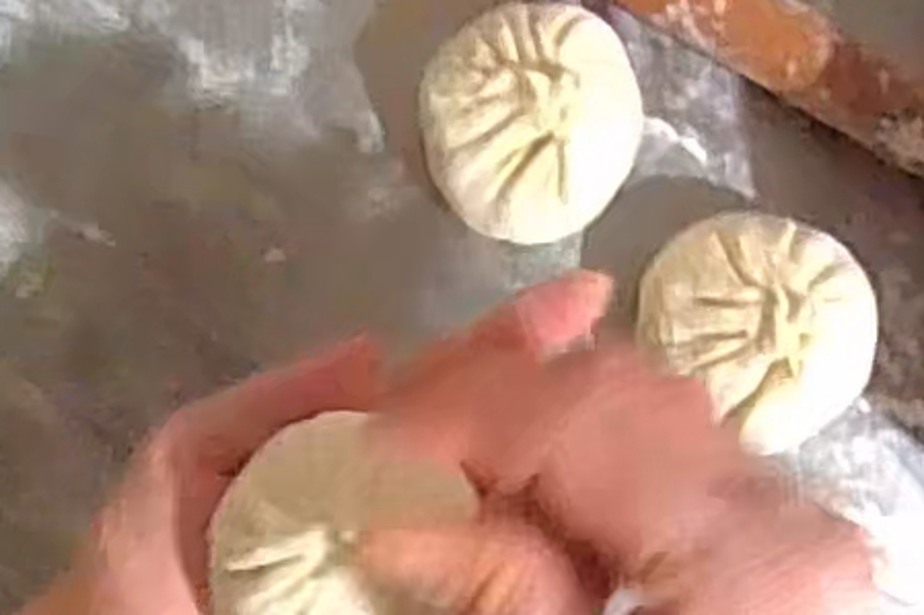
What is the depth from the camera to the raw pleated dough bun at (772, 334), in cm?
38.7
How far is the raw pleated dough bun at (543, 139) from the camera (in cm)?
38.9
